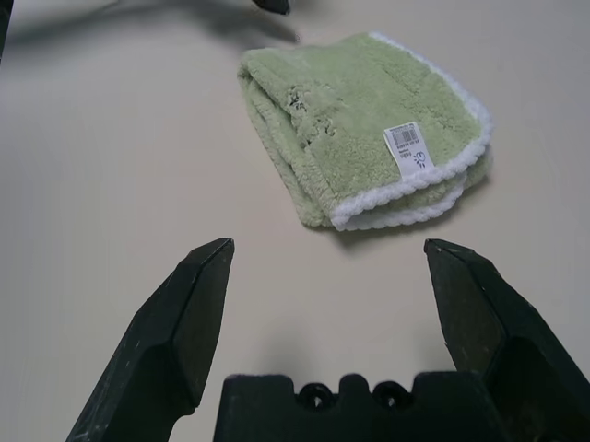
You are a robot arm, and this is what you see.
The true width of the towel is 6 in.
Looking through the camera, the small white sewn-in label is about 8 in away.
